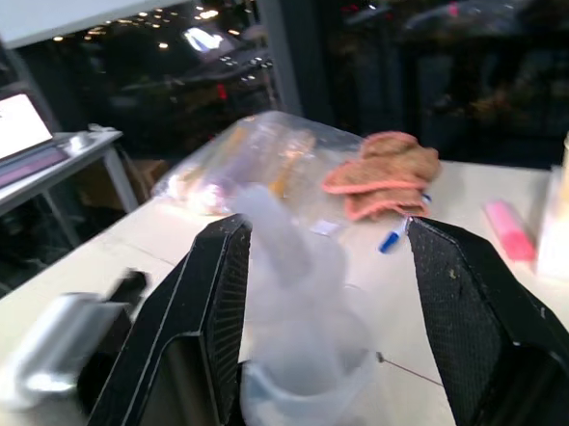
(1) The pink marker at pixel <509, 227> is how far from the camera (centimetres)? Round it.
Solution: 45 centimetres.
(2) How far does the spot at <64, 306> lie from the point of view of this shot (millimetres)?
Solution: 143 millimetres.
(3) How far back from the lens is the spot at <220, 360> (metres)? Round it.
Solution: 0.07 metres.
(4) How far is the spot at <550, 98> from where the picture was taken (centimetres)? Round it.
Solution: 91 centimetres.
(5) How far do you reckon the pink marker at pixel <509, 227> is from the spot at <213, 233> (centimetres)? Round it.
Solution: 46 centimetres.
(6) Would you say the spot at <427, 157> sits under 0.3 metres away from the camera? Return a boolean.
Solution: False
